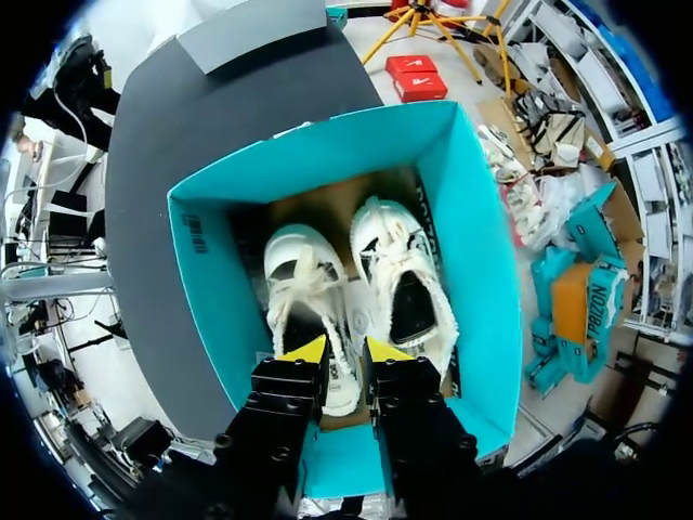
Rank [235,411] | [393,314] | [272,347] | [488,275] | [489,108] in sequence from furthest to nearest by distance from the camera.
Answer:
[489,108] > [235,411] > [272,347] > [393,314] > [488,275]

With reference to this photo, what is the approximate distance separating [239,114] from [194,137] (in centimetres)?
10.1

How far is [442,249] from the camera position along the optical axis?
277 mm

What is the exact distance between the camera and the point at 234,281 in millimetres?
253

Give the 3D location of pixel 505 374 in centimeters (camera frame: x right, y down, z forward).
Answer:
(17.2, 12.8, 18.0)

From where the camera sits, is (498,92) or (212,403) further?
(498,92)

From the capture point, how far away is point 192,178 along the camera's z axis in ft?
0.52

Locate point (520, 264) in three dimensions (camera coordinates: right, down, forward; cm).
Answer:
(99.3, 4.7, 103.7)

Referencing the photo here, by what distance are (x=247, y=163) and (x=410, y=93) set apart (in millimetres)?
1215

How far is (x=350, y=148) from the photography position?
0.707 ft

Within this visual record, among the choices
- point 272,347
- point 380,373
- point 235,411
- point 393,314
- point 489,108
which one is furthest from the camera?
point 489,108

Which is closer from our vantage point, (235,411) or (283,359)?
(283,359)

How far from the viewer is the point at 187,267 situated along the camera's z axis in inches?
6.78

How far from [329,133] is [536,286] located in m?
1.46

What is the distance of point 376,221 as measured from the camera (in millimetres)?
252

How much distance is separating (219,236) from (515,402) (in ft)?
1.30

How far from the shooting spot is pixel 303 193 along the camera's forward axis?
30.8cm

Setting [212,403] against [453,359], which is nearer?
[453,359]

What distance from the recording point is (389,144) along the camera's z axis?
0.735 feet

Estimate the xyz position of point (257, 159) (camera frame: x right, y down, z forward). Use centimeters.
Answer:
(-7.9, -8.5, 17.8)

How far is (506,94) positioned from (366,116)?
1.75m

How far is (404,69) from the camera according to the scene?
93.9 cm

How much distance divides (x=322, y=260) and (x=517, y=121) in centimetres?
153.1
